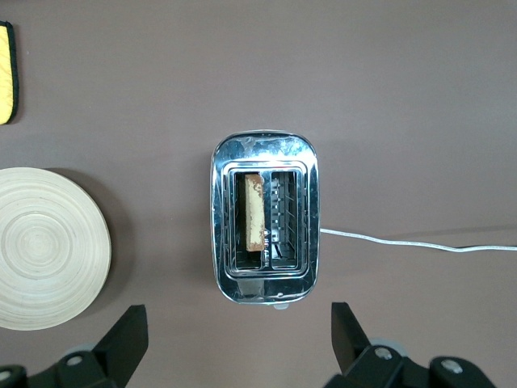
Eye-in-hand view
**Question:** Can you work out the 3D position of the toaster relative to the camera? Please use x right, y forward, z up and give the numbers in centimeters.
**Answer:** (0.6, 45.3, -13.2)

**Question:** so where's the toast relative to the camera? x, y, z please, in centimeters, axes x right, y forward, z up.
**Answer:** (-0.7, 45.3, -2.3)

